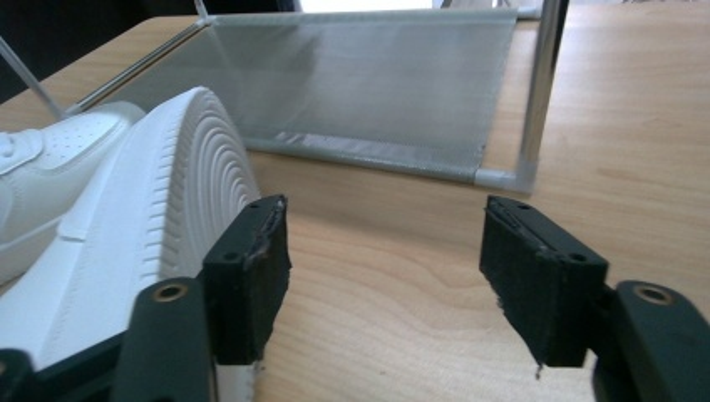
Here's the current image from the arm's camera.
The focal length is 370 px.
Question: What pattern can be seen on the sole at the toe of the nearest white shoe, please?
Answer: Curved, concentric ridges

Question: What depth would a depth sensor at the camera report for the point located at (377,82) in cm? Round it. Just the number.
Answer: 35

Question: Tell me the distance between the spot at pixel (663,168) and the point located at (377,82). Use cm. Round it. Just the number.
Answer: 23

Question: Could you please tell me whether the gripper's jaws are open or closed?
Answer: They are open.

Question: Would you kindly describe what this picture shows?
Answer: A black two-jawed gripper is over a light wood-grain surface, with white shoes on the left and a metal-framed rack holding a greyish fabric panel behind.

